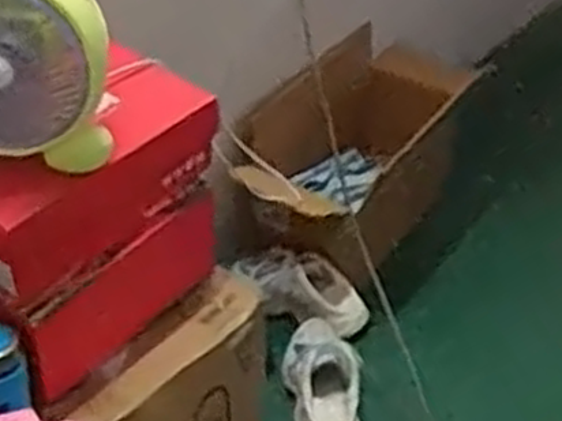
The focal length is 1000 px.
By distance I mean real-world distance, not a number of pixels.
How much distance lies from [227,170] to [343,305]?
0.959 ft

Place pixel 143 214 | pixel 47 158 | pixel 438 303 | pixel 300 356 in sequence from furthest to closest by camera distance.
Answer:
pixel 438 303 > pixel 300 356 > pixel 143 214 > pixel 47 158

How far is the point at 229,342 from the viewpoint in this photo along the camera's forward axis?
126.2 centimetres

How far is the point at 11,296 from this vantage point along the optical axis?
3.621 ft

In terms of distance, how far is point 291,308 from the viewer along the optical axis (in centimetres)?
167.6

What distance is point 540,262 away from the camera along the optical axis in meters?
1.791

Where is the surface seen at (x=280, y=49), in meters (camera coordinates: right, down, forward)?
(-0.001, -0.268, 1.653)

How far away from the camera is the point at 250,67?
166.9 centimetres

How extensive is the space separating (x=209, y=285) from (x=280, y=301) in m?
0.379

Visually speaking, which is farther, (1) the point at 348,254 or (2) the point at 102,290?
(1) the point at 348,254

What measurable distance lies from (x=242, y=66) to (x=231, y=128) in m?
0.122

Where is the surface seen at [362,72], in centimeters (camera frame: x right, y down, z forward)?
(16.4, -27.9, 201.7)

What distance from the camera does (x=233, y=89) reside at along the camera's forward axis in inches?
66.60

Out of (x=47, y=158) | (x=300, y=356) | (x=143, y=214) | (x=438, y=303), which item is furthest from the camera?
(x=438, y=303)

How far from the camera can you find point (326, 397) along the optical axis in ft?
4.885

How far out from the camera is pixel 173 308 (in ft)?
4.162

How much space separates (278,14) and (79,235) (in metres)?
0.629

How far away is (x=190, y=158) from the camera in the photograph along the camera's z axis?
1.223 m

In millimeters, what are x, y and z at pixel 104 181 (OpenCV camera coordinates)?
(-196, -32, 1101)

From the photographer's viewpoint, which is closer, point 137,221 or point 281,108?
point 137,221

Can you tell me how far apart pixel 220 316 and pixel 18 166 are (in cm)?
34.2

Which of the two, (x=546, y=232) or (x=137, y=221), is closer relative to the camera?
(x=137, y=221)

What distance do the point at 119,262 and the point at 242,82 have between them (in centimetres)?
60.5
